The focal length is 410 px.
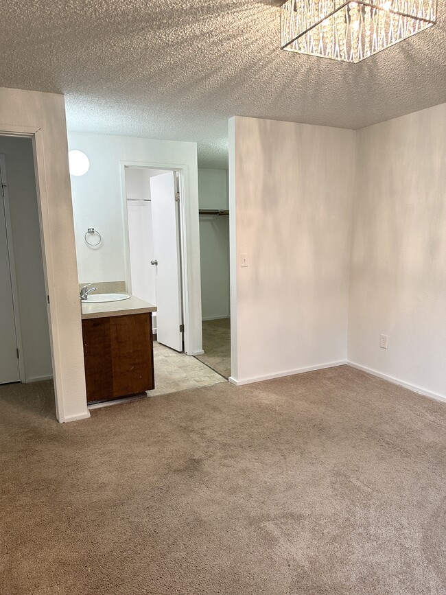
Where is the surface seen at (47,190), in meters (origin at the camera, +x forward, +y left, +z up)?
(2.81, 1.19, 0.73)

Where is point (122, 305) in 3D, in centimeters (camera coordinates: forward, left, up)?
(341, 83, -6)

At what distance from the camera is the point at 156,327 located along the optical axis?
536 centimetres

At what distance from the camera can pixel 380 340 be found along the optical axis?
3861mm

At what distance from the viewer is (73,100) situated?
286 centimetres

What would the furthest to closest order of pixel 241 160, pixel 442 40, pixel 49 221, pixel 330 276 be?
pixel 330 276, pixel 241 160, pixel 49 221, pixel 442 40

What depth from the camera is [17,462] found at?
250 centimetres

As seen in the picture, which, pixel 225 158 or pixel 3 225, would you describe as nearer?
pixel 3 225

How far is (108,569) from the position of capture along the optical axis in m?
1.71

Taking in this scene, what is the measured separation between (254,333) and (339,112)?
77.0 inches

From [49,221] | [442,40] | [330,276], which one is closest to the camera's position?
[442,40]

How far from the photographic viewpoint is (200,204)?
6.32 metres

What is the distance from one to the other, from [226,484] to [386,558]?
853 mm

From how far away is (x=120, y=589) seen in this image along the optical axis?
161 centimetres

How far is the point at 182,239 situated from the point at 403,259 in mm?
2251

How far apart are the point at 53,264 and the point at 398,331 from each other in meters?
2.89

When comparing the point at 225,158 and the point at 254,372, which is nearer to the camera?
the point at 254,372

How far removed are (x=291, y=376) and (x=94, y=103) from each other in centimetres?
282

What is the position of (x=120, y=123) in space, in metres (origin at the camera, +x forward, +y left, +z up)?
(3.50, 0.87, 1.47)

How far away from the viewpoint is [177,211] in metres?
4.52

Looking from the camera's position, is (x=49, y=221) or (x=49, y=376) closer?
(x=49, y=221)

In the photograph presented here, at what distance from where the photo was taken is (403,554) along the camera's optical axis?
1.77m

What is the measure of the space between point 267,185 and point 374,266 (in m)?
1.27
